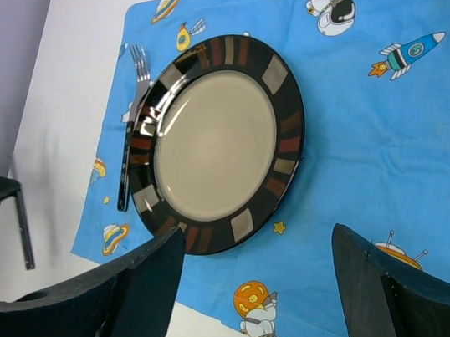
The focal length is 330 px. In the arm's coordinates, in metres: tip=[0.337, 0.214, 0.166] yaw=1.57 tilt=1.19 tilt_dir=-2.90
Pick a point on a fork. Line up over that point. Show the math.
Fork: pixel (136, 50)
Where the gripper would land: (352, 251)
Error right in the image ~ -0.272 m
Error up in the image ~ 0.281 m
Image right, in the arm's axes = (cos(yaw), sin(yaw)) = (cos(1.57), sin(1.57)) = (0.001, 1.000)
Image up, in the arm's axes = (-sin(yaw), cos(yaw)) = (-1.000, 0.001)
Move = error right * image right + error up * image up = -0.272 * (0.001, 1.000) + 0.281 * (-1.000, 0.001) = (-0.281, -0.272) m
Goal = tip + move = (0.337, 0.214) + (-0.281, -0.272) = (0.056, -0.058) m
Length of the move = sqrt((-0.281)**2 + (-0.272)**2) = 0.391 m
Already lined up (within 0.02 m)? 0.391 >= 0.02, so no
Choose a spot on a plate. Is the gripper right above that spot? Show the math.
Plate: pixel (216, 145)
Where the gripper would land: (352, 251)
Error right in the image ~ -0.130 m
Error up in the image ~ 0.113 m
Image right, in the arm's axes = (cos(yaw), sin(yaw)) = (cos(1.57), sin(1.57)) = (0.001, 1.000)
Image up, in the arm's axes = (-sin(yaw), cos(yaw)) = (-1.000, 0.001)
Move = error right * image right + error up * image up = -0.130 * (0.001, 1.000) + 0.113 * (-1.000, 0.001) = (-0.113, -0.130) m
Goal = tip + move = (0.337, 0.214) + (-0.113, -0.130) = (0.224, 0.084) m
Length of the move = sqrt((-0.113)**2 + (-0.130)**2) = 0.172 m
Lined up (within 0.02 m)? 0.172 >= 0.02, so no
